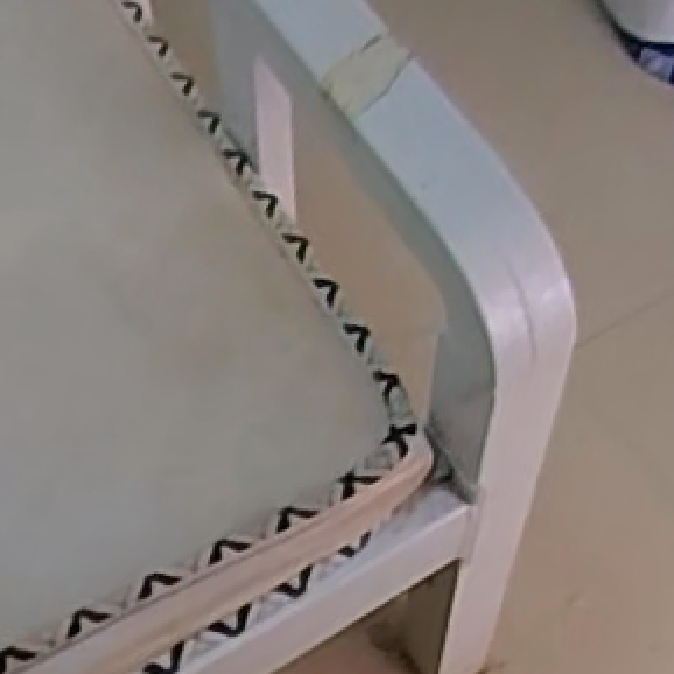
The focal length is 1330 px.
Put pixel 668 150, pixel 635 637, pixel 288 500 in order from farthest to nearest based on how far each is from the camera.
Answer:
pixel 668 150, pixel 635 637, pixel 288 500

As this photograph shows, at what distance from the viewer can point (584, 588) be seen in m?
1.130

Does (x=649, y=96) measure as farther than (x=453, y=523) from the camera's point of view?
Yes

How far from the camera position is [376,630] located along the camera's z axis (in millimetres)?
1131

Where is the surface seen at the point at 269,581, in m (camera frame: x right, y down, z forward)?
(-0.036, 0.129, 0.722)

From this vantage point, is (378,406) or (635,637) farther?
(635,637)

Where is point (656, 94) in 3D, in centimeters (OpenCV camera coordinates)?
(33.8, -25.6, 137.7)

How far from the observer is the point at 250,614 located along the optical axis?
729 millimetres

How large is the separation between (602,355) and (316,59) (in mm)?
632

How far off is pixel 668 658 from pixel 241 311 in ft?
1.692

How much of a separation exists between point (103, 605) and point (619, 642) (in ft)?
1.790

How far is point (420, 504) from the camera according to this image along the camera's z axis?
749 mm

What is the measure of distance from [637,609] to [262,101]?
0.571 meters

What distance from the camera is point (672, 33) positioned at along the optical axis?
132.1cm

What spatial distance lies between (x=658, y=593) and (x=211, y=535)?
1.753 feet

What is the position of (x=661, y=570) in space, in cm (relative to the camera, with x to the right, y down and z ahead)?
(27.3, 19.5, 112.5)

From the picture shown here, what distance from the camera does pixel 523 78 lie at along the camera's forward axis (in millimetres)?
1394

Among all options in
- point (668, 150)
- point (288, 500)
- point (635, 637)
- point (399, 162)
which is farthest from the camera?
point (668, 150)

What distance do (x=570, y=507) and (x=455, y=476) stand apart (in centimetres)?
42.4

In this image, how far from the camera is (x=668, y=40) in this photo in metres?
1.327

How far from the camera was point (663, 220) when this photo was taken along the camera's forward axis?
4.317ft

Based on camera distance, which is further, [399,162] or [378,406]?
[378,406]

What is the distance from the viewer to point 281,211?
839mm
